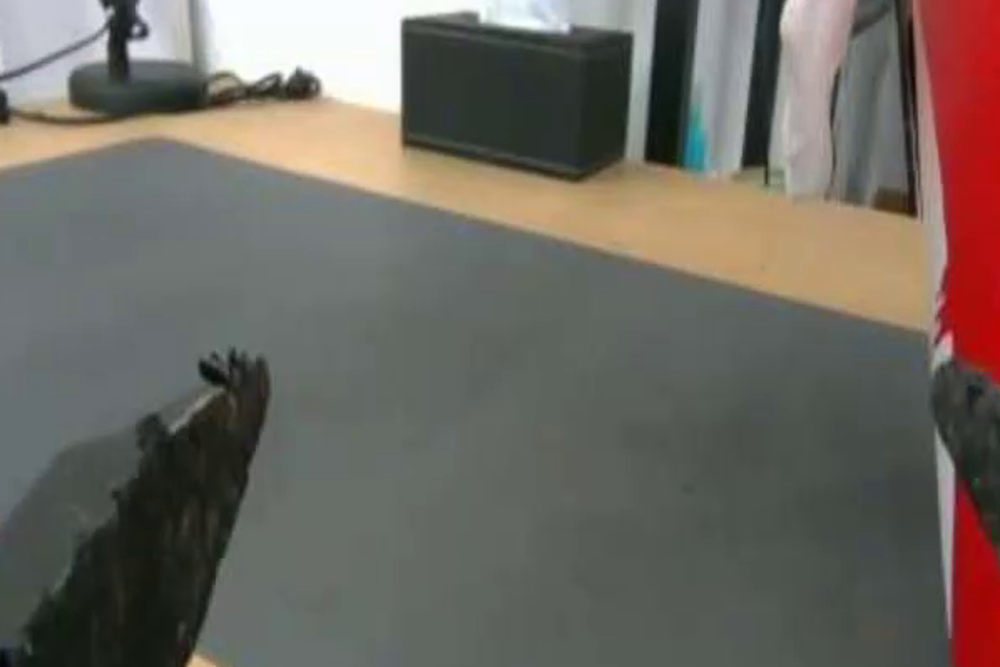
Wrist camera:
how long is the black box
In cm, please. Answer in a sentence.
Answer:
It comes to about 22.3 cm.
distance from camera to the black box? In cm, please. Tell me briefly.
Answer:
Around 75.7 cm.
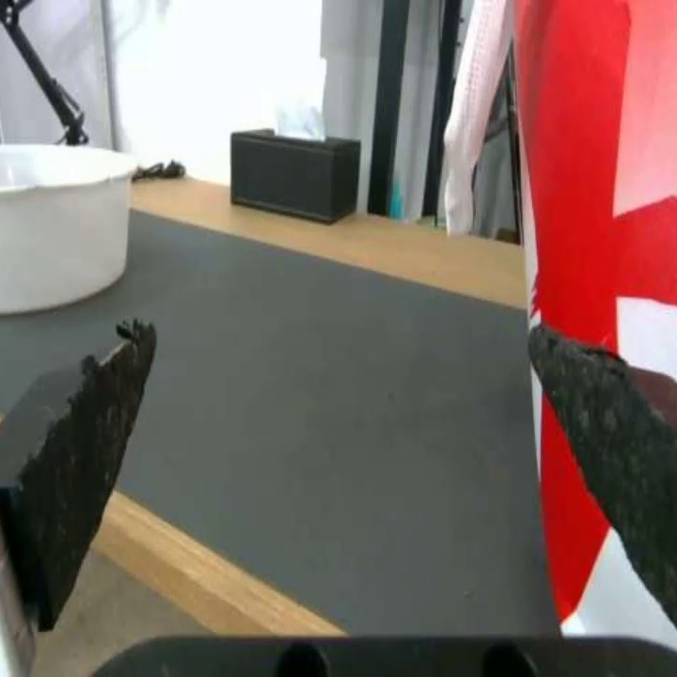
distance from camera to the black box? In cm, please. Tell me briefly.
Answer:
Around 75.7 cm.
